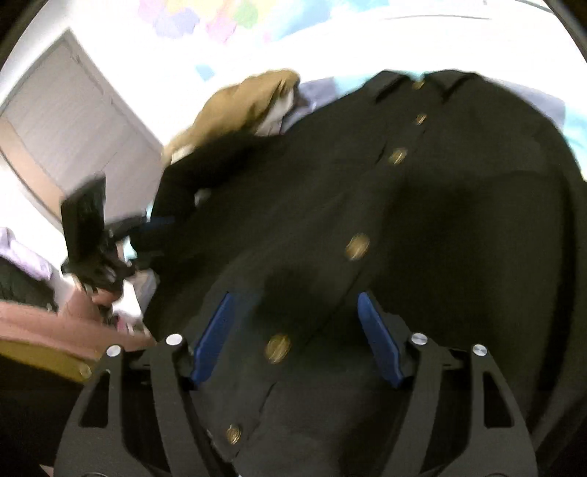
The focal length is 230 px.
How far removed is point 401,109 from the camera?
21.7 cm

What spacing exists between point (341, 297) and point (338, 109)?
25.9cm

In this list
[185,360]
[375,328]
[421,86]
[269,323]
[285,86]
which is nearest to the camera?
[185,360]

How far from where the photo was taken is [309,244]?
0.180 metres

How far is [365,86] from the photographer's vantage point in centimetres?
26.7

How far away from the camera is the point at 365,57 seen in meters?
0.280

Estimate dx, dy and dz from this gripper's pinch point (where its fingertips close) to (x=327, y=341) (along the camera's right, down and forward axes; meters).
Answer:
(0.019, 0.030, 0.003)

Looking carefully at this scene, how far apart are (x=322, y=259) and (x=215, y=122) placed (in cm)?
32.1

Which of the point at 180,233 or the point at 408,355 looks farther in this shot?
the point at 180,233

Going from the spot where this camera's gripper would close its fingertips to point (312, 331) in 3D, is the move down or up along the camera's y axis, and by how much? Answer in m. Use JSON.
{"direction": "down", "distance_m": 0.026}

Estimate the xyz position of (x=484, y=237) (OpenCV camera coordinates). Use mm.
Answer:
(134, 0, 118)

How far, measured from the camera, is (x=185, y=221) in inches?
11.50

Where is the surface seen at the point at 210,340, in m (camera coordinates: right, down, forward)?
(-0.034, 0.040, 0.078)

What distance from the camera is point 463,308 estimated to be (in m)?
0.106

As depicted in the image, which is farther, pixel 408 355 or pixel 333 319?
pixel 333 319

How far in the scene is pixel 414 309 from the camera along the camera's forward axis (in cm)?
12.2

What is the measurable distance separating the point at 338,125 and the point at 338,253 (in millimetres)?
183

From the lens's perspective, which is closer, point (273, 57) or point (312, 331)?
point (312, 331)

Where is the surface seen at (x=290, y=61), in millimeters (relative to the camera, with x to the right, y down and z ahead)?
(-10, -372, 368)

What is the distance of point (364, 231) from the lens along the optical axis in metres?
0.162

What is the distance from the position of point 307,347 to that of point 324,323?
0.79 inches

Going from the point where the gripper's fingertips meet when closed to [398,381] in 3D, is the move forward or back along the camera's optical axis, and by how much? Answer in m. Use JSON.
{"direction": "back", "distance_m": 0.072}

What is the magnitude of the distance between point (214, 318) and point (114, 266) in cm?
20.3

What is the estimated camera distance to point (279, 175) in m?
0.260

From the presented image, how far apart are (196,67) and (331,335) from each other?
2.593 feet

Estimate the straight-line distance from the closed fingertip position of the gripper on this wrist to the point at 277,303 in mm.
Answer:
38

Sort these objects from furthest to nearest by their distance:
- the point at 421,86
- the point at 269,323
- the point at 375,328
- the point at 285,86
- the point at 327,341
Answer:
the point at 285,86 → the point at 421,86 → the point at 269,323 → the point at 327,341 → the point at 375,328
